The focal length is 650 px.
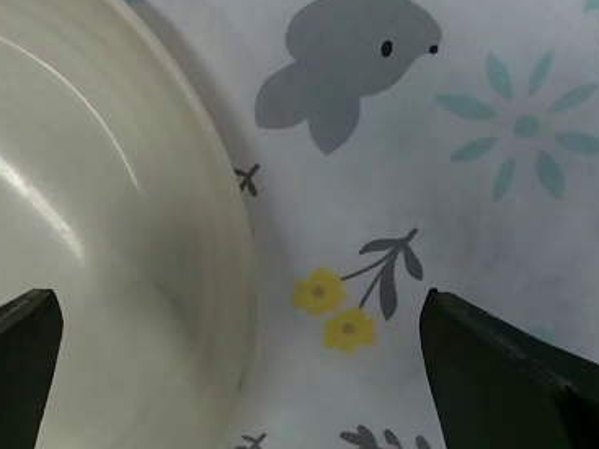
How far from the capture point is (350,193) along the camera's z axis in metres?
0.174

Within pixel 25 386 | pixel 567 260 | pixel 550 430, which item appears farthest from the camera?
pixel 567 260

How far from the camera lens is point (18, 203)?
0.173 m

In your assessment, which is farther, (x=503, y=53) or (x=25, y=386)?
(x=503, y=53)

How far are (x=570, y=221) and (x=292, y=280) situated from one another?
75 millimetres

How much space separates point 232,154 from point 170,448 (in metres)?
0.092

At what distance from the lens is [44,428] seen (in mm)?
194

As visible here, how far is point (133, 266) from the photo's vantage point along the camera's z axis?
0.179m

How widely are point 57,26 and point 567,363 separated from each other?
0.455 ft

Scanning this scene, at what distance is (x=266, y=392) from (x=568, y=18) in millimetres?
128

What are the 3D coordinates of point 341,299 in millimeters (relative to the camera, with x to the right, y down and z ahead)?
(11, 21, 182)

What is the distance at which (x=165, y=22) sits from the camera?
0.161m

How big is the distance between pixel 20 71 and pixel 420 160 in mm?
108

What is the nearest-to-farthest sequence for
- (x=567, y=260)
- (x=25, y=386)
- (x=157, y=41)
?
(x=25, y=386)
(x=157, y=41)
(x=567, y=260)

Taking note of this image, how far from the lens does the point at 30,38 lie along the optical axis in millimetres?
161

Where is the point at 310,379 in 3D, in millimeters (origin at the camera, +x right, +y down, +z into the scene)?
(3, 45, 189)

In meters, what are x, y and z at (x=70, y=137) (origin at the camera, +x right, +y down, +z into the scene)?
(-0.062, -0.023, 0.168)

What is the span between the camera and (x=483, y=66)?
0.540 feet

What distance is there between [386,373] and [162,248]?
7.3 cm

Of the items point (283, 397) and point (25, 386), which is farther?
point (283, 397)

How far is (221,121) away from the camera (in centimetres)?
16.8

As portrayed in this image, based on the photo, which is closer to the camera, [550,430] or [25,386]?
[550,430]

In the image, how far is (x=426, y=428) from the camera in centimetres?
19.4
